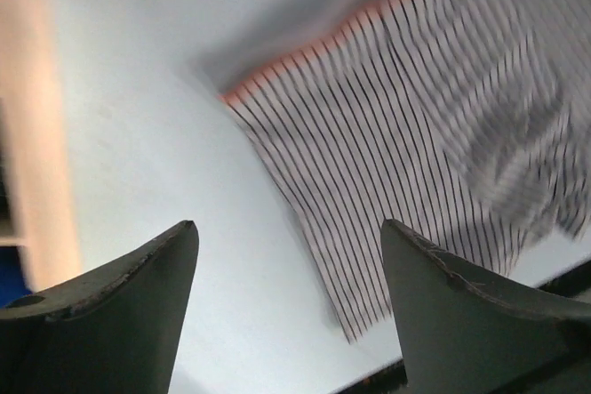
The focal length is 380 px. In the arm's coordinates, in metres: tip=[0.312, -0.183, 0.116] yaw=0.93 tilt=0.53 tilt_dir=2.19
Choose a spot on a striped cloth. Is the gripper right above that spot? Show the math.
Striped cloth: at (463, 118)
Where the gripper would land: (260, 150)
Gap right in the image ≈ 0.142 m
Gap up in the image ≈ 0.015 m
Image right, in the arm's axes = (cos(yaw), sin(yaw)) = (cos(0.93), sin(0.93)) = (0.598, 0.802)
Image up, in the arm's axes = (-sin(yaw), cos(yaw)) = (-0.802, 0.598)
Move = gap right × image right + gap up × image up = 0.142 × (0.598, 0.802) + 0.015 × (-0.802, 0.598) = (0.073, 0.123) m
New position = tip + move = (0.312, -0.183) + (0.073, 0.123) = (0.385, -0.060) m
Length of the move = √(0.073² + 0.123²) = 0.143 m
Lined up (within 0.02 m)? 0.143 ≥ 0.02, so no
